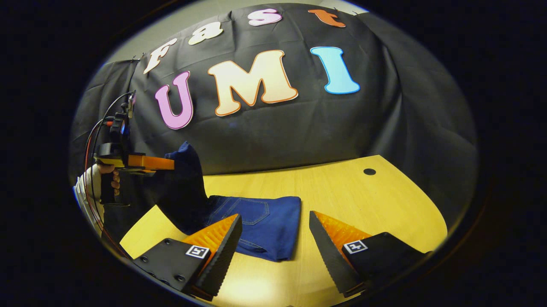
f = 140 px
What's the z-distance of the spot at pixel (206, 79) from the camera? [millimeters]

469mm

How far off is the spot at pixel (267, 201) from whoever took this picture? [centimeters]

41.9cm

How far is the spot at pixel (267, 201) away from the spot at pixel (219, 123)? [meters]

0.421m

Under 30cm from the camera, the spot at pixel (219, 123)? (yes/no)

no

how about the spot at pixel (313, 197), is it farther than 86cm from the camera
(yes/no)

no

